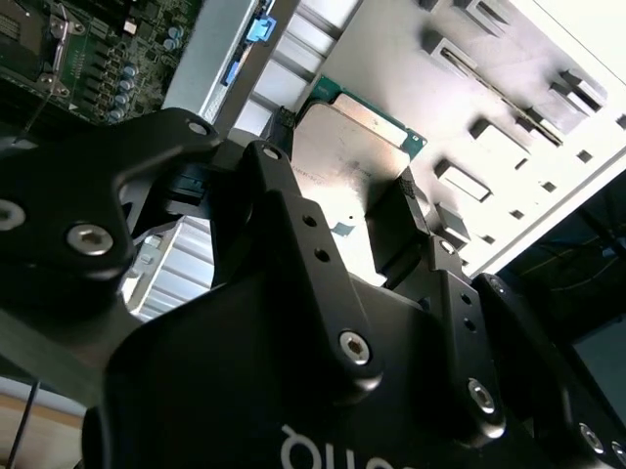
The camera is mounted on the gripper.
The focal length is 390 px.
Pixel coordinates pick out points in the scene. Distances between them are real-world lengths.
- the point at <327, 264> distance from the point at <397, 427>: 3.3 centimetres
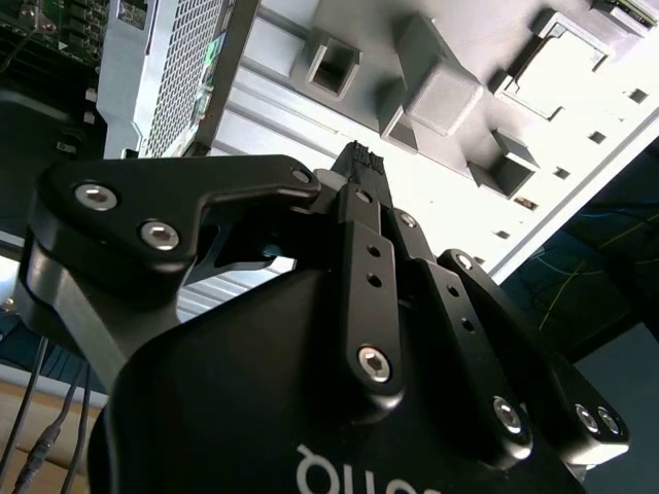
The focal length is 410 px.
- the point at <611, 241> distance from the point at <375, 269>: 160.1 centimetres
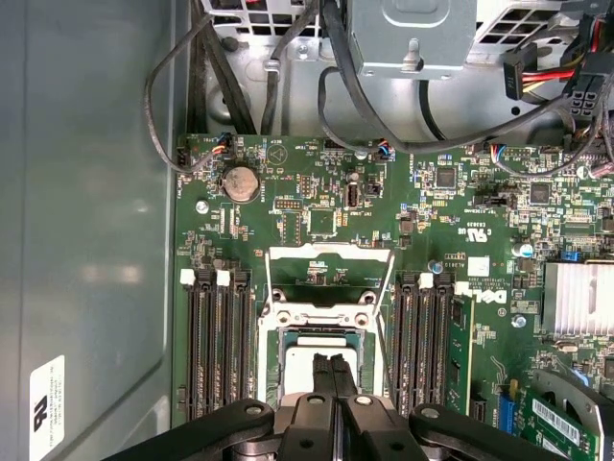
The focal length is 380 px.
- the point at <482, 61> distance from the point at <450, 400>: 21.3 centimetres
